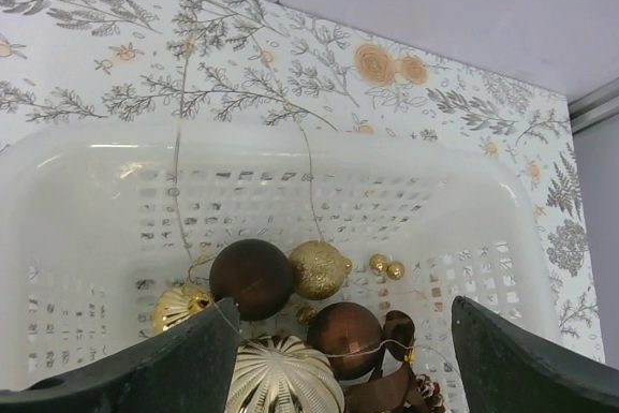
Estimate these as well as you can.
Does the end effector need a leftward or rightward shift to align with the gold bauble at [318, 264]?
left

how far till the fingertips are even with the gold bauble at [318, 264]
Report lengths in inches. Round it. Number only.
3

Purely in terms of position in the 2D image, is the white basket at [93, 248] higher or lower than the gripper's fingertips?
higher

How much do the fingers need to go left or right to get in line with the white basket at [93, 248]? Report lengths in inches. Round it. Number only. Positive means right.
-5

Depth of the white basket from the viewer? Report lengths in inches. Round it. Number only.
8

